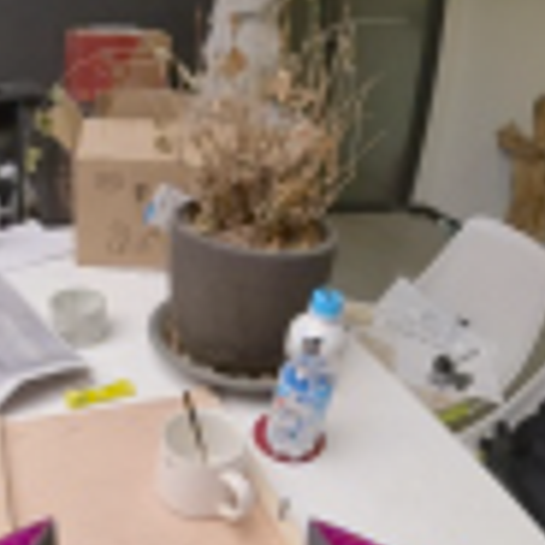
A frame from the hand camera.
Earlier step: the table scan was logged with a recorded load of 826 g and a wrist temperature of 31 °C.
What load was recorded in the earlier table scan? 826 g
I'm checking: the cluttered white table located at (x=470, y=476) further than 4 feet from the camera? no
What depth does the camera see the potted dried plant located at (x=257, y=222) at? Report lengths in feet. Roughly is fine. roughly 2 feet
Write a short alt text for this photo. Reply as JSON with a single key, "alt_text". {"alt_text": "A cluttered white table with a dried plant in a dark pot, a bottle with a blue cap, and a white mug."}
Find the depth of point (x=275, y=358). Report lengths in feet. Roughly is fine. roughly 2 feet
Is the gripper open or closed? Open, with its tips apart
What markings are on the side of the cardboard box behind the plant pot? The box has dark printed markings on its side, too blurry to make out.
